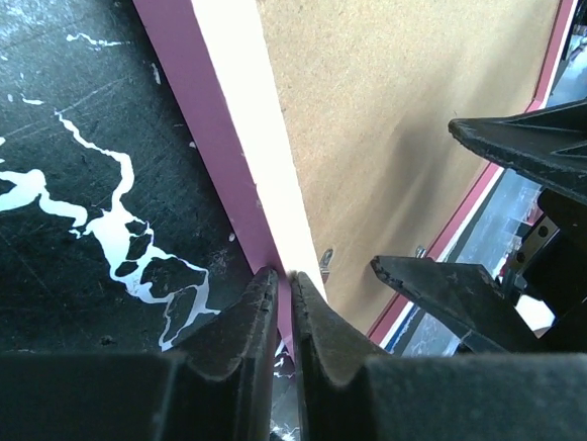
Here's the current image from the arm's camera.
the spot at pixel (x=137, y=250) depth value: 11.6 centimetres
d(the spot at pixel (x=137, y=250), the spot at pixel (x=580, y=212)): 20.1 centimetres
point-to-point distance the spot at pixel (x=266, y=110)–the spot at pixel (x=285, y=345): 12.6 centimetres
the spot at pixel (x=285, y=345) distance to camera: 19.9 centimetres
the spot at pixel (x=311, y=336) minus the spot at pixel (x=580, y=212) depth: -12.0 centimetres
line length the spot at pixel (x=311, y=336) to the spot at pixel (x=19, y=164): 6.6 centimetres
